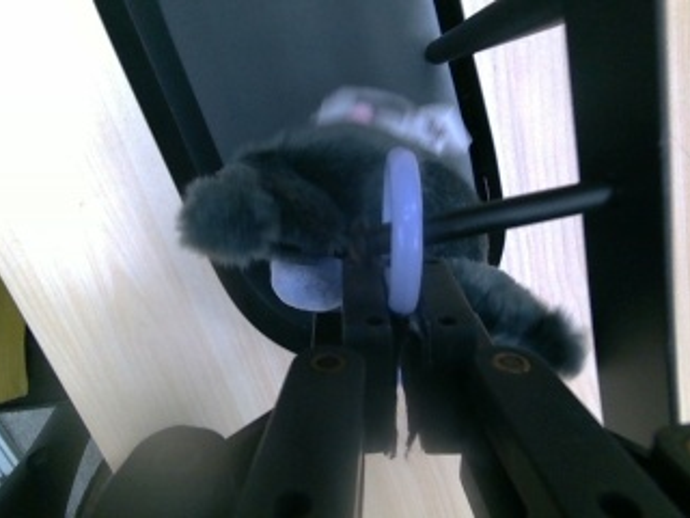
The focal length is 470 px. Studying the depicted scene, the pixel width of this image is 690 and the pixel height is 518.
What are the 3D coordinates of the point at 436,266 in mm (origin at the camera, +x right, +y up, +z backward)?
(21, -2, -107)

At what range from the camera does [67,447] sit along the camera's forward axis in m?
0.527

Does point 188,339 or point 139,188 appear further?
point 188,339

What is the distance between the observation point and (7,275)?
0.286 m

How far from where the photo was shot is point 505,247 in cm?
27.2

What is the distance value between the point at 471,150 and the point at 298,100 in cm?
9.4

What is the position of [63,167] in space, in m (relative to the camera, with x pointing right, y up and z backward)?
(-0.157, 0.051, -0.262)

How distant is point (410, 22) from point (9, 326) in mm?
361

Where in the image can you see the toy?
(290, 206)

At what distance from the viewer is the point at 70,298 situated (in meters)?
0.290

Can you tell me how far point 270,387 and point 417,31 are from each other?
229 mm

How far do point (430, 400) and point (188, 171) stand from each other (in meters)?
0.219

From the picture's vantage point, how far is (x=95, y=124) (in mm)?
253

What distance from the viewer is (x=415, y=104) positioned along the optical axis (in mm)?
242

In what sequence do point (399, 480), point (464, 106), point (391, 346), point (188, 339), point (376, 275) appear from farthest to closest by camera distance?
point (399, 480) > point (188, 339) > point (464, 106) > point (376, 275) > point (391, 346)

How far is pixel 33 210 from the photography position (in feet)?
0.888

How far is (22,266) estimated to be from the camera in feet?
0.929

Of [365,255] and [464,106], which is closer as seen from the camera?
[365,255]
